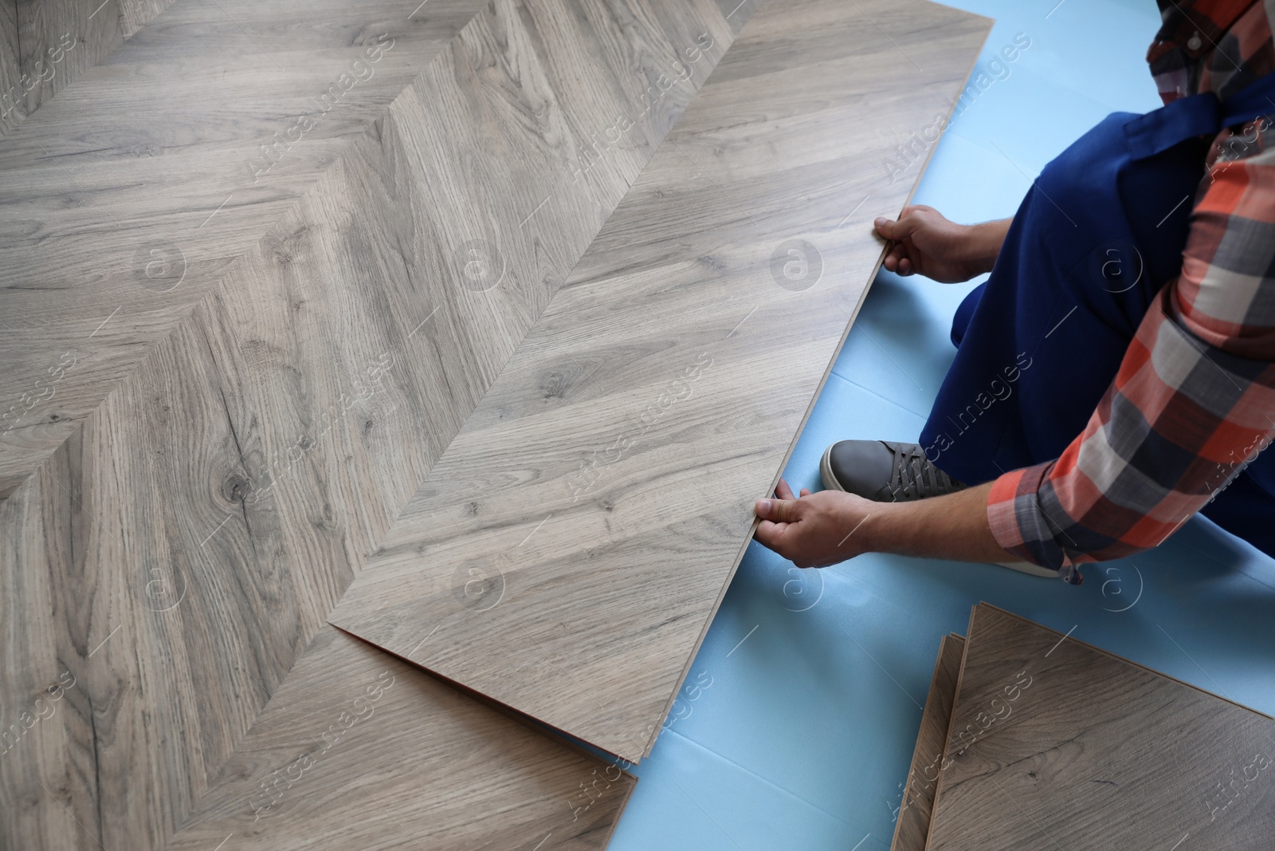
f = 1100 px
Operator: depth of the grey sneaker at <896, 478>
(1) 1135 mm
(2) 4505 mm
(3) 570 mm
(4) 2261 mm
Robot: 1
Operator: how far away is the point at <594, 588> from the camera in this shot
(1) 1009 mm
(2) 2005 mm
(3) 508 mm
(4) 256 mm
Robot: 1
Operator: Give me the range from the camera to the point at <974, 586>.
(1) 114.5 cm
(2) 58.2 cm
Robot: 1
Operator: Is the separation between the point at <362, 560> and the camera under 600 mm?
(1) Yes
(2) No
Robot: 2
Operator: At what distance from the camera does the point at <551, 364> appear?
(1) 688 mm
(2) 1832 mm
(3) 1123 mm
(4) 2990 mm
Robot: 3
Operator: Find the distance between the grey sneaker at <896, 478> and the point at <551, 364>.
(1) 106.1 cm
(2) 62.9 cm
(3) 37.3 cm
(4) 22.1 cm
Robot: 3
